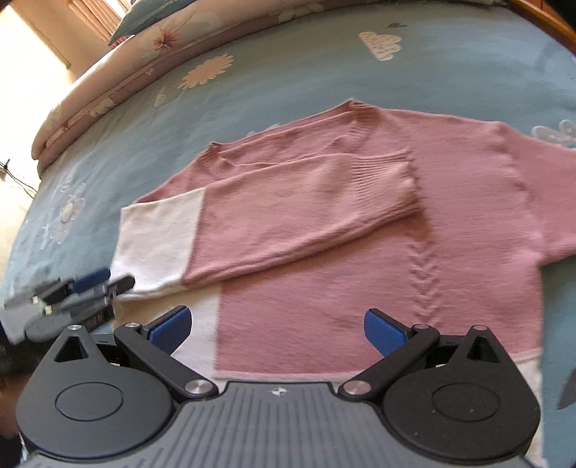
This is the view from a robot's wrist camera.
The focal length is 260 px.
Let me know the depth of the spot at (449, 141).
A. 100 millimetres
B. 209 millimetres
B. 209 millimetres
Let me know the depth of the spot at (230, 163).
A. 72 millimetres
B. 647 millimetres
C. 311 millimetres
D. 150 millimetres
C. 311 millimetres
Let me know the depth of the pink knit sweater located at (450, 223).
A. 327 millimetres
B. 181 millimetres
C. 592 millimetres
B. 181 millimetres
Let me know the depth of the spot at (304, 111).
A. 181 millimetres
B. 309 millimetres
B. 309 millimetres
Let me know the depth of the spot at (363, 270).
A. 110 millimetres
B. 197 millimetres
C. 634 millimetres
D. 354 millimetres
B. 197 millimetres
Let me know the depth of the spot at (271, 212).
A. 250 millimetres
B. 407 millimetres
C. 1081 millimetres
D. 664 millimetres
A. 250 millimetres
